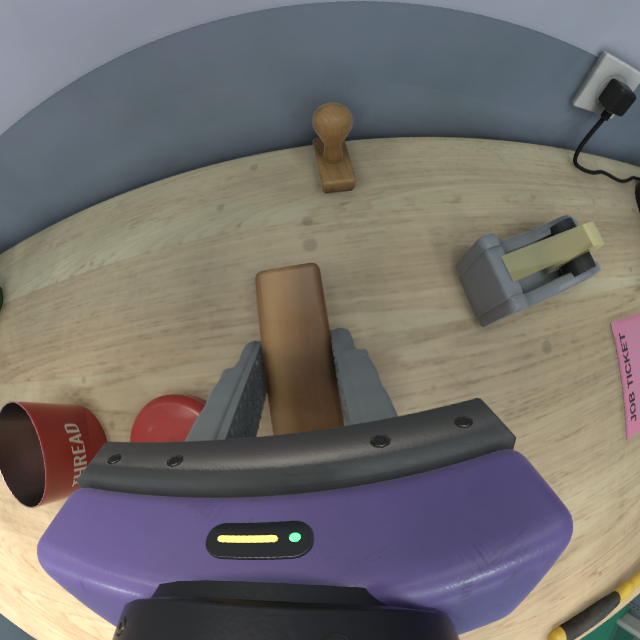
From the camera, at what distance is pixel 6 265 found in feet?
0.891

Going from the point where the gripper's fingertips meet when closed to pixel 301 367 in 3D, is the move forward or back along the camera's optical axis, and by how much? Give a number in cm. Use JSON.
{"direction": "back", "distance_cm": 2.0}

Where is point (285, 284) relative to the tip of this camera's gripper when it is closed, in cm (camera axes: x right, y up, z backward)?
(-0.8, 4.1, 0.9)

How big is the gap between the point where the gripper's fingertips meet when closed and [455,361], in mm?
123

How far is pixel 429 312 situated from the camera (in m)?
0.230

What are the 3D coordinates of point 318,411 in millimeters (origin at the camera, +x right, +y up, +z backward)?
(-1, -49, -158)

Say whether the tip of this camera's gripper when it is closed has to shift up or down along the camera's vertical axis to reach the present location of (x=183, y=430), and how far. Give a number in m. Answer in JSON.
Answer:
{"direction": "down", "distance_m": 0.058}

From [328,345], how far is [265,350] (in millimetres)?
35

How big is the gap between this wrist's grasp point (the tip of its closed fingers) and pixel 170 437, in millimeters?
114

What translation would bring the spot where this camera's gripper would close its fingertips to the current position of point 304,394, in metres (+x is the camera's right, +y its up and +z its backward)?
(0.004, -0.020, 0.024)

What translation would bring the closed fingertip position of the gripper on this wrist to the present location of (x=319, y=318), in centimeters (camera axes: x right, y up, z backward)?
(1.2, 2.1, 1.4)

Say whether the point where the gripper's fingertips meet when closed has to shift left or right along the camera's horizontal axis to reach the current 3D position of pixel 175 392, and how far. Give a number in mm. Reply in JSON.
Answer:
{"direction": "left", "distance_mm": 104}

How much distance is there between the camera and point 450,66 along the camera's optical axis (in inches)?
7.31

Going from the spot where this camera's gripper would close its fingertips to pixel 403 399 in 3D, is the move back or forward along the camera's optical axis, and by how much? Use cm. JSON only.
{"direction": "forward", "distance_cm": 3.1}

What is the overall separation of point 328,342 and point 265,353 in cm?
3.5

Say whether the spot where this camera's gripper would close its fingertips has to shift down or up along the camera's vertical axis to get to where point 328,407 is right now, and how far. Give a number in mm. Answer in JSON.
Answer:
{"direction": "down", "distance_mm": 26}

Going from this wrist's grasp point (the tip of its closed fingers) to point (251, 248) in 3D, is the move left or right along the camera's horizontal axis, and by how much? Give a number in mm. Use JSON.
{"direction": "left", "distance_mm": 45}

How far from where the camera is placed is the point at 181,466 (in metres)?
0.063

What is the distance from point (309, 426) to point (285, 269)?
0.296ft

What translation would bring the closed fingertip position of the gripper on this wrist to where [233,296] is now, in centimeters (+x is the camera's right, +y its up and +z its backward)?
(-5.7, 3.9, -5.6)
